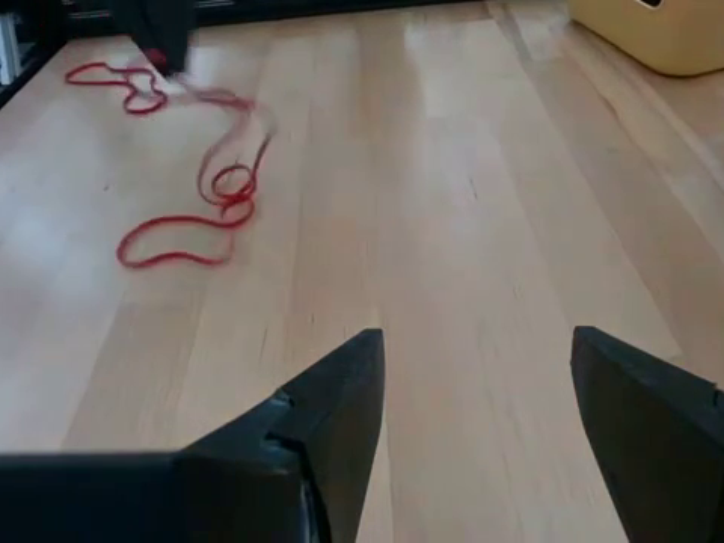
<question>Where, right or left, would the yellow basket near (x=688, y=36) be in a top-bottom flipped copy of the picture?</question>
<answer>right</answer>
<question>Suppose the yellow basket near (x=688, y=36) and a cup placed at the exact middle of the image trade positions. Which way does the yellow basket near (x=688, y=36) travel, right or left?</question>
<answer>left</answer>
